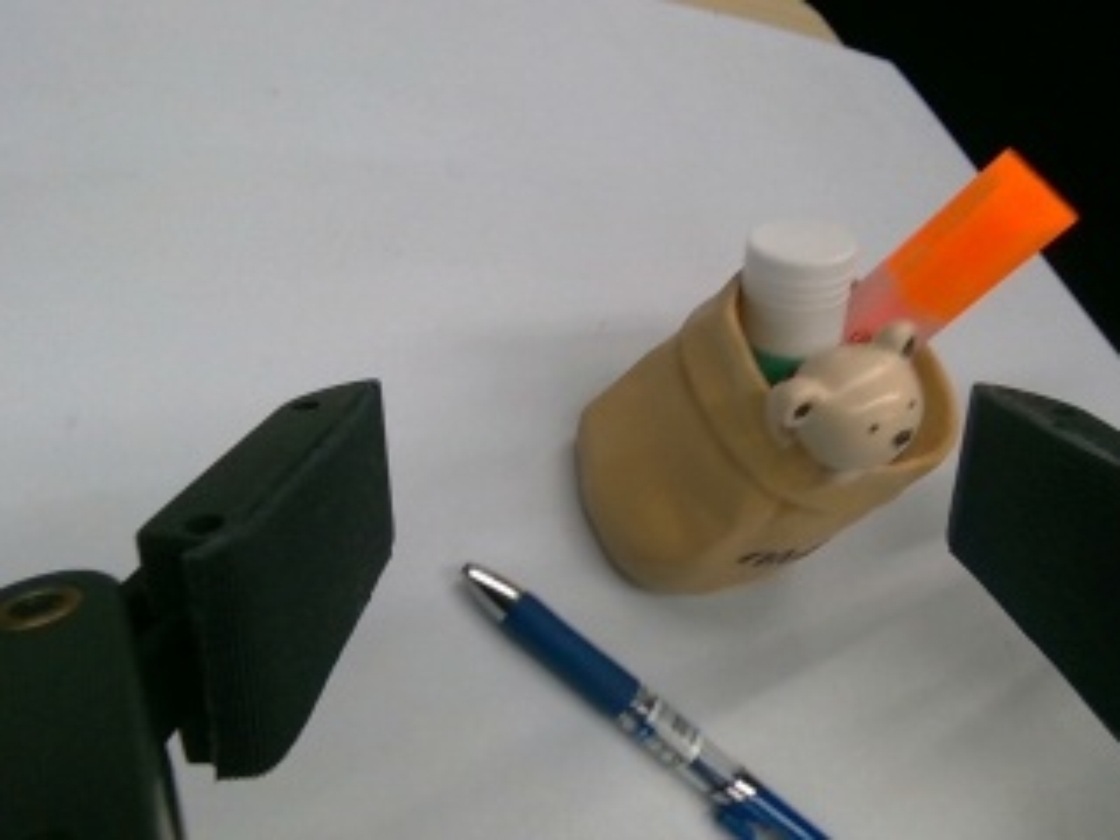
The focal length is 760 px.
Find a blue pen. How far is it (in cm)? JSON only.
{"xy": [526, 617], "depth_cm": 19.0}
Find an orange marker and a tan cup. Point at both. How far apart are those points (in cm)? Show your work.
Orange marker: at (1006, 215), depth ≈ 18.5 cm
Tan cup: at (712, 502), depth ≈ 19.0 cm
Difference in the image plane ≈ 10.0 cm
Depth difference = 19.0 - 18.5 = 0.5 cm
Total distance = √(difference in the image plane² + depth difference²) = √(10.0² + 0.5²) = 10.0 cm
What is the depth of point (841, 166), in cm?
43.7
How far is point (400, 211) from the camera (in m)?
0.253
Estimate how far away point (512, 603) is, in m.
0.191
